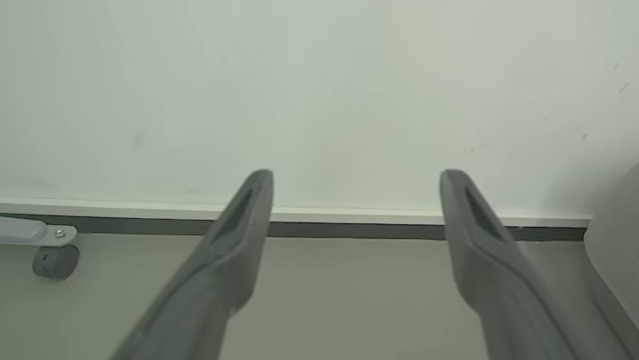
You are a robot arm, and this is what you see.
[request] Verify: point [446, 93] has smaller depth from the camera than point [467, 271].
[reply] No
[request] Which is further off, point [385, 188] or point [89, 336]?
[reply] Point [385, 188], by depth.
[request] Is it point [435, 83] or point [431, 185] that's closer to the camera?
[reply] I'd say point [435, 83].
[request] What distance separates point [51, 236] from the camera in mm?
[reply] 682 mm or so.
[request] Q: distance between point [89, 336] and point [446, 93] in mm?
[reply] My estimate is 642 mm.
